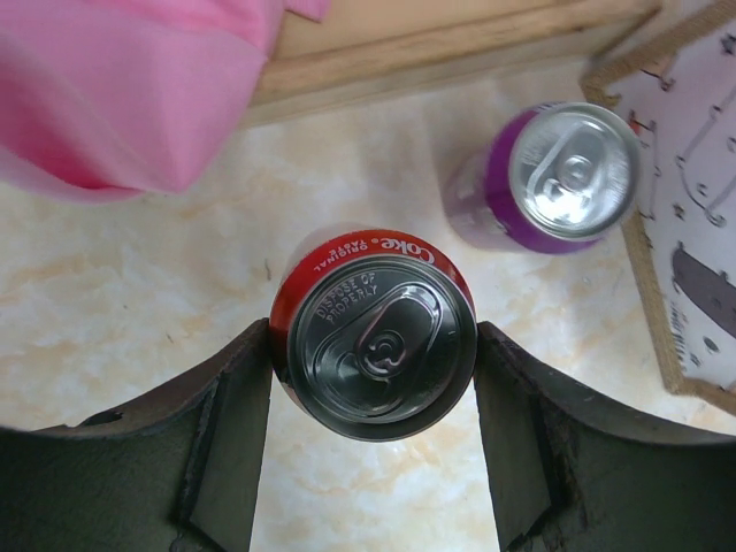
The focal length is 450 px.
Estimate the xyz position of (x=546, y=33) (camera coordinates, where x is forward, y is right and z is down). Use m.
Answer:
(0.234, 0.091, -0.128)

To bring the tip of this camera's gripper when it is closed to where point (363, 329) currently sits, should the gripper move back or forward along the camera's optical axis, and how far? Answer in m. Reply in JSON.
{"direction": "back", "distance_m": 0.027}

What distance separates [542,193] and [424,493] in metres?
0.22

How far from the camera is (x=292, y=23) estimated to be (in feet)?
0.89

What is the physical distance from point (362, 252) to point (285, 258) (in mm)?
175

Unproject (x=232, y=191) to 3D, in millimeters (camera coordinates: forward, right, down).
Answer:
(284, -89, -54)

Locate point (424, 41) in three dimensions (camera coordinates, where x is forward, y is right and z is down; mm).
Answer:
(231, 27, -122)

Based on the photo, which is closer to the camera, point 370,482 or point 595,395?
point 595,395

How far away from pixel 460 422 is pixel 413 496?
6.0 cm

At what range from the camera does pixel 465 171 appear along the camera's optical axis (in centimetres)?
23.6

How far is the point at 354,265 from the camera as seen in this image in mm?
120

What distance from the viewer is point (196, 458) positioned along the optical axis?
0.08 meters

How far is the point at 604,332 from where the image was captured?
0.30m

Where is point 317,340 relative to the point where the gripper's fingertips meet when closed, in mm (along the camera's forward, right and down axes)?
(-28, -16, -2)

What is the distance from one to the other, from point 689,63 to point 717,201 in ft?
0.23

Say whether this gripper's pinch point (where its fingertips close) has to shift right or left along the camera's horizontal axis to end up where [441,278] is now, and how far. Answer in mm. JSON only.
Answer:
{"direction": "right", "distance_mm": 18}

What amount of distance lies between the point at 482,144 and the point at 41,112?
0.23 meters

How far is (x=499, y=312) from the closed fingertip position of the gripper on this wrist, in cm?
16.7

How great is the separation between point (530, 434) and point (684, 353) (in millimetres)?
254

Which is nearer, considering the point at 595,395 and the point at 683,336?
the point at 595,395

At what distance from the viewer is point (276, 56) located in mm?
272

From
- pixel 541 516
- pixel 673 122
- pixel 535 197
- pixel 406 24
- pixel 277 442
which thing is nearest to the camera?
pixel 541 516

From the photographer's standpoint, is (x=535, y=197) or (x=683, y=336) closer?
(x=535, y=197)

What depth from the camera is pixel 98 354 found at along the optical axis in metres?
0.29

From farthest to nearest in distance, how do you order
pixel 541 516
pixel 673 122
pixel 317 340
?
1. pixel 673 122
2. pixel 317 340
3. pixel 541 516

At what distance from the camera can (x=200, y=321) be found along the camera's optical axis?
11.39 inches

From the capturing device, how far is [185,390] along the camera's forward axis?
90 millimetres
